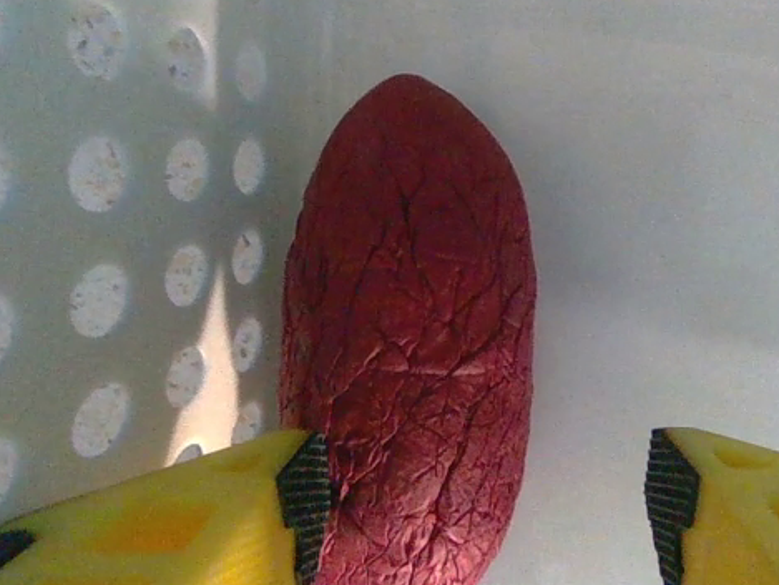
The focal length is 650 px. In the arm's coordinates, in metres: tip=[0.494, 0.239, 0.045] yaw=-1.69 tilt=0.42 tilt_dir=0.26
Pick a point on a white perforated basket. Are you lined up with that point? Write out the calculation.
White perforated basket: at (725, 30)
Going straight down, the gripper lands at: (487, 462)
Gap right in the image ≈ 0.036 m
Gap up in the image ≈ 0.064 m
Image right, in the arm's axes = (cos(yaw), sin(yaw)) = (cos(-1.69), sin(-1.69)) = (-0.119, -0.993)
Image up, in the arm's axes = (-sin(yaw), cos(yaw)) = (0.993, -0.119)
Move = gap right × image right + gap up × image up = 0.036 × (-0.119, -0.993) + 0.064 × (0.993, -0.119) = (0.059, -0.043) m
Target = tip + move = (0.494, 0.239) + (0.059, -0.043) = (0.553, 0.196) m
Length of the move = √(0.059² + (-0.043)²) = 0.073 m
Lined up (within 0.02 m)? 0.073 ≥ 0.02, so no
